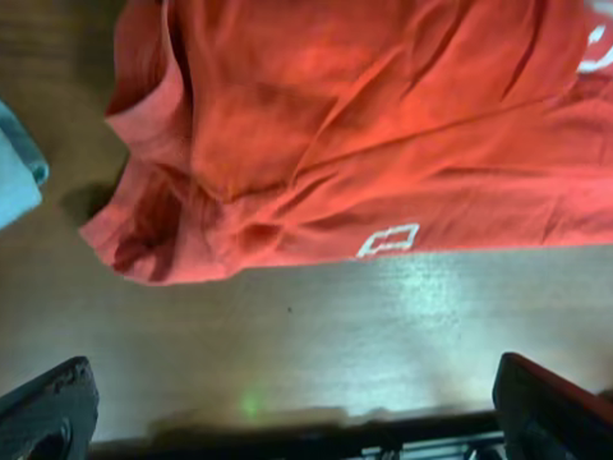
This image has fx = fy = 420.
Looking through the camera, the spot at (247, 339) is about 32 cm away.
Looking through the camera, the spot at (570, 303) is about 38 cm away.
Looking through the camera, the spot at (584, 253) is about 35 cm away.
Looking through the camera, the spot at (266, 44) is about 18 cm away.
